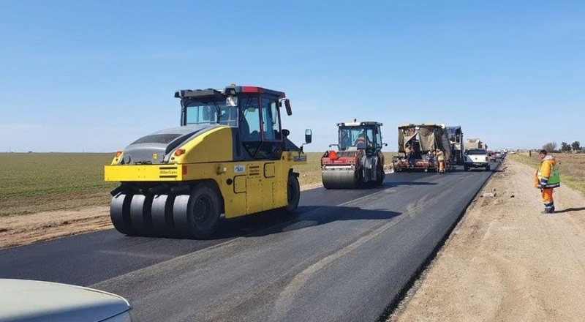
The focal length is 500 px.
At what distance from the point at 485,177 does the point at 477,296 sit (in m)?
22.3

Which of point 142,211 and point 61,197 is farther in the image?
point 61,197

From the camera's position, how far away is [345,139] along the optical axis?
835 inches

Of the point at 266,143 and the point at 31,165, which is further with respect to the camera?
the point at 31,165

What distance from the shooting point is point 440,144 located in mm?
30141

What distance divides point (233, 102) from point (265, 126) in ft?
3.06

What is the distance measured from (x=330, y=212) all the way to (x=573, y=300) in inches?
274

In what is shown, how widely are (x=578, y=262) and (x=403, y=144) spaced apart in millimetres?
24094

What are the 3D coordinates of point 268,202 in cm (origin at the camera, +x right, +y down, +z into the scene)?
(-50, 86, 1035)

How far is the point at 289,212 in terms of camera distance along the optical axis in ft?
38.5

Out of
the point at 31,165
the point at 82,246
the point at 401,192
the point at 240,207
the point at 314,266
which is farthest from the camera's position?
the point at 31,165

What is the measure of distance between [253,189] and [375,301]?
5.03 m

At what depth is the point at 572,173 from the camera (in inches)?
1171

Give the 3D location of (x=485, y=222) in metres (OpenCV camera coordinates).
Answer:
(4.12, 1.31, 10.59)

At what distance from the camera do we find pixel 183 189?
847 cm

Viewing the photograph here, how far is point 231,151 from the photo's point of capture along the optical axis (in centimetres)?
930

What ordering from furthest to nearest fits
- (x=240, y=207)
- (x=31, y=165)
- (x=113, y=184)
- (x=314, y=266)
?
(x=31, y=165) > (x=113, y=184) > (x=240, y=207) > (x=314, y=266)

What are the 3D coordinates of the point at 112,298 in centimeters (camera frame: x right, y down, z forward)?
(-90, 69, 249)

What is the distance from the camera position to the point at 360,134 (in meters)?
20.9

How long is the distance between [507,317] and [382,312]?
120 cm

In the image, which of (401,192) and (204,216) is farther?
(401,192)

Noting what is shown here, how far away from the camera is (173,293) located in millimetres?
5309

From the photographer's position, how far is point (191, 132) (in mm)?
8938
